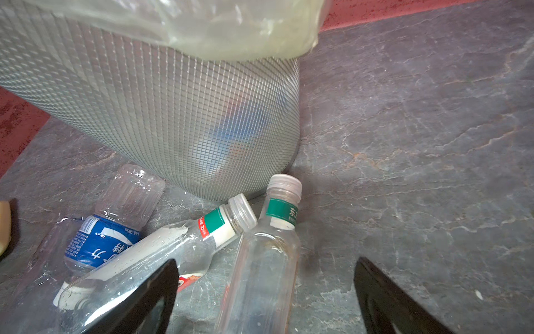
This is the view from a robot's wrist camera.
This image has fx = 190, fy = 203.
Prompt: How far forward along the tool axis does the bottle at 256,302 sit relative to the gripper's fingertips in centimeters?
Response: 3.0cm

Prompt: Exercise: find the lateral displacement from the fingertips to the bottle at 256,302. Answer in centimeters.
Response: left by 0.5cm

